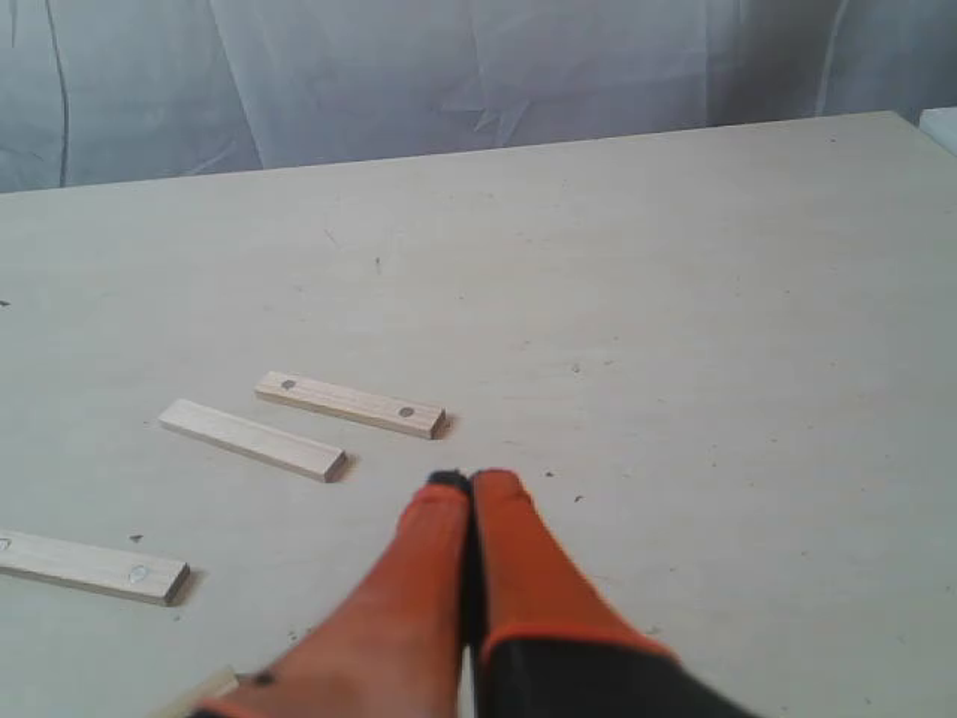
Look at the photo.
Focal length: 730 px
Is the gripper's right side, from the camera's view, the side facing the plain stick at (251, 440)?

No.

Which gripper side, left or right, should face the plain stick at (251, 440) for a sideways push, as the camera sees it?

Left.

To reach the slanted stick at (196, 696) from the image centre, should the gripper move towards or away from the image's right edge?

Away from.

